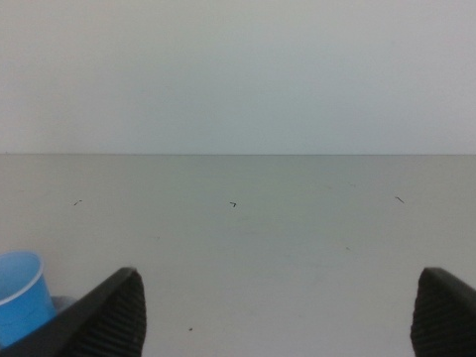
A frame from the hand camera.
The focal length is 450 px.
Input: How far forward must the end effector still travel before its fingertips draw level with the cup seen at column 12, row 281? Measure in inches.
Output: 9.7 in.
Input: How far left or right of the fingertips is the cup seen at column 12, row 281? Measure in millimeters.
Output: 229 mm to the left.
